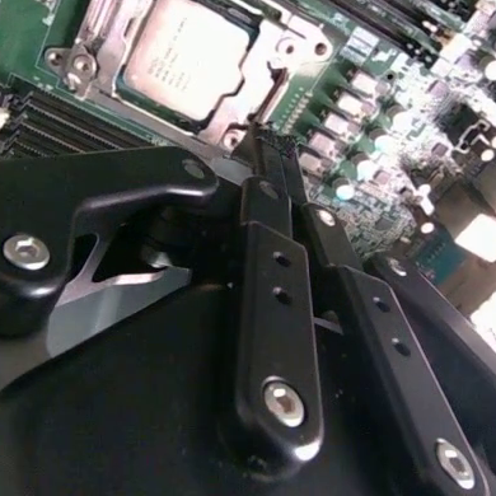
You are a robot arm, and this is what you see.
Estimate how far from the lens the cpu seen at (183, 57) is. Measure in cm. Estimated at 20.0 cm.
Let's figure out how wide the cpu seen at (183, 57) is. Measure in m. 0.044 m
